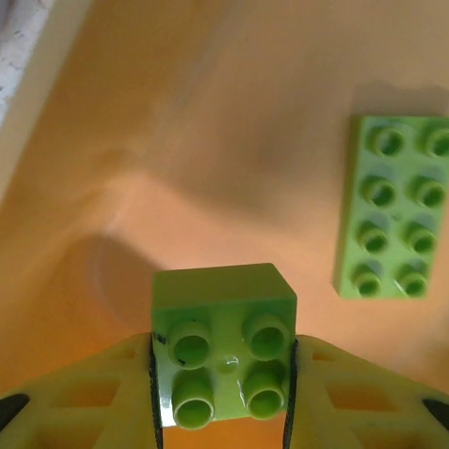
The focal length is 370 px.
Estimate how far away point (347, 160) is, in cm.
12.4
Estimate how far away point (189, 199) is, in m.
0.129
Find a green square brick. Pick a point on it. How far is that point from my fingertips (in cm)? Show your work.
Where the fingertips would meet: pixel (223, 357), depth ≈ 9.3 cm
Green square brick: pixel (224, 320), depth ≈ 8.0 cm
Ahead = object depth - fingertip depth = 8.0 - 9.3 = -1.3 cm
Right of the fingertips ≈ 0.0 cm
Down from the fingertips ≈ -1.3 cm
Total distance = √(ahead² + right² + down²) = √((-1.3)² + 0.0² + (-1.3)²) = 1.8 cm
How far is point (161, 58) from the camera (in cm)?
10.9
